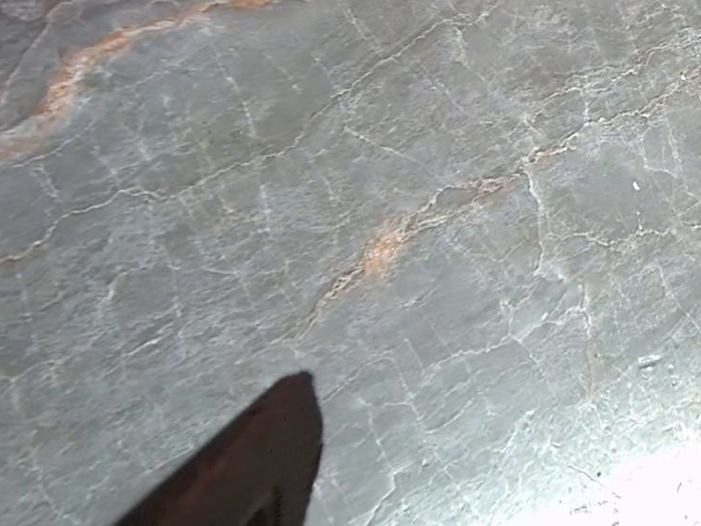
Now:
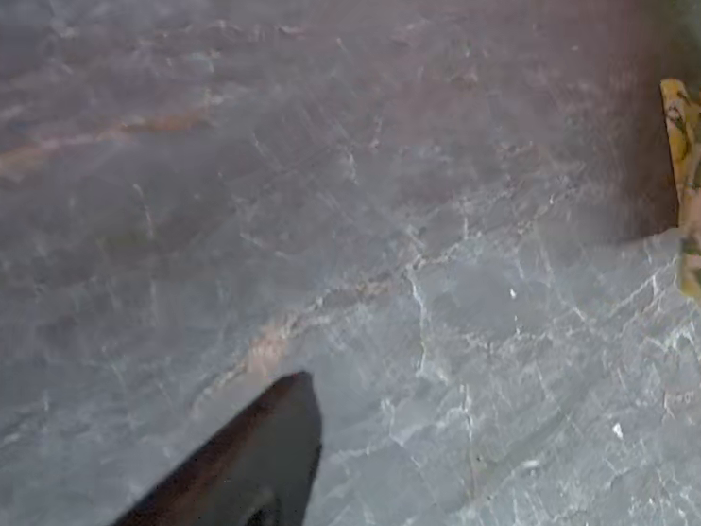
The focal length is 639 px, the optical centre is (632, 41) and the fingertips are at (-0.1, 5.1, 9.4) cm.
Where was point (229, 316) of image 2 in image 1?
[342, 219]
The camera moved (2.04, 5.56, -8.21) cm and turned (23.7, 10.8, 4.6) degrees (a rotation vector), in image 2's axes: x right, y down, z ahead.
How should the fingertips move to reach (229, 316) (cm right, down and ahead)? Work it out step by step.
Same point in image 1: (342, 219)
Lens distortion: small
Without the rotation = (342, 219) rotated by (-23.7, -10.8, -4.6) degrees = (104, 661)
Disparity in y = 661 − 316 = 345 px
Pixels from centre = 661 − 41 = 620 px
Depth = (focal length × move down − pixels from centre × move ahead) / disparity = (639 × 5.56 − 620 × (-8.21)) / 345 = (3552.84 − (-5090.2)) / 345 = 8643.04 / 345 = 25.1 cm
Right of the camera ≈ -15.9 cm
Down from the camera ≈ 10.1 cm
From the fingertips = (right, down, depth) − fingertips = (-15.9, 10.1, 25.1) − (-0.1, 5.1, 9.4) = (-15.8, 5.0, 15.7) cm
Is that point where the fingertips would close? no
